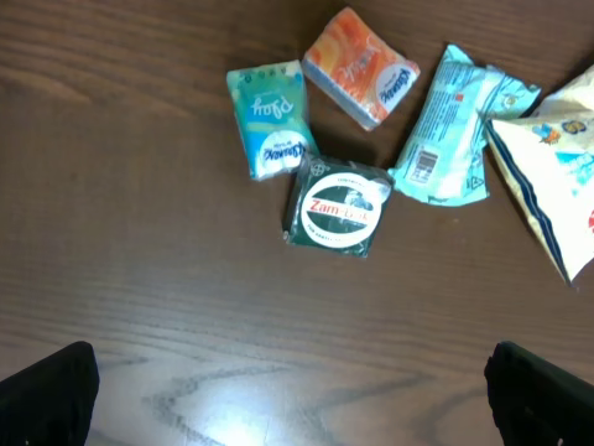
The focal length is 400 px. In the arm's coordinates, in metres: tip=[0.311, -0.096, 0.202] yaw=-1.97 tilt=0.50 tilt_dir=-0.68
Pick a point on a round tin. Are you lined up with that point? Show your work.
Round tin: at (339, 212)
Going straight down, the gripper lands at: (246, 273)
Gap right in the picture ≈ 0.062 m
Gap up in the picture ≈ 0.046 m
Picture right, in the arm's axes = (cos(yaw), sin(yaw)) = (cos(-1.97), sin(-1.97)) = (-0.389, -0.921)
Picture up, in the arm's axes = (-sin(yaw), cos(yaw)) = (0.921, -0.389)
Move = gap right × picture right + gap up × picture up = 0.062 × (-0.389, -0.921) + 0.046 × (0.921, -0.389) = (0.018, -0.075) m
Target = tip + move = (0.311, -0.096) + (0.018, -0.075) = (0.329, -0.171) m
Length of the move = √(0.018² + (-0.075)²) = 0.077 m
Lined up (within 0.02 m)? 0.077 ≥ 0.02, so no
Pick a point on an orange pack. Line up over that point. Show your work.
Orange pack: at (361, 68)
Going straight down, the gripper lands at: (246, 273)
Gap right in the picture ≈ 0.078 m
Gap up in the picture ≈ 0.147 m
Picture right, in the arm's axes = (cos(yaw), sin(yaw)) = (cos(-1.97), sin(-1.97)) = (-0.389, -0.921)
Picture up, in the arm's axes = (-sin(yaw), cos(yaw)) = (0.921, -0.389)
Move = gap right × picture right + gap up × picture up = 0.078 × (-0.389, -0.921) + 0.147 × (0.921, -0.389) = (0.105, -0.129) m
Target = tip + move = (0.311, -0.096) + (0.105, -0.129) = (0.416, -0.225) m
Length of the move = √(0.105² + (-0.129)²) = 0.166 m
Lined up already (within 0.02 m)? 0.166 ≥ 0.02, so no
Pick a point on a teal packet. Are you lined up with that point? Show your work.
Teal packet: at (449, 124)
Going straight down, the gripper lands at: (246, 273)
Gap right in the picture ≈ 0.145 m
Gap up in the picture ≈ 0.111 m
Picture right, in the arm's axes = (cos(yaw), sin(yaw)) = (cos(-1.97), sin(-1.97)) = (-0.389, -0.921)
Picture up, in the arm's axes = (-sin(yaw), cos(yaw)) = (0.921, -0.389)
Move = gap right × picture right + gap up × picture up = 0.145 × (-0.389, -0.921) + 0.111 × (0.921, -0.389) = (0.046, -0.177) m
Target = tip + move = (0.311, -0.096) + (0.046, -0.177) = (0.357, -0.273) m
Length of the move = √(0.046² + (-0.177)²) = 0.183 m
Lined up (within 0.02 m)? 0.183 ≥ 0.02, so no
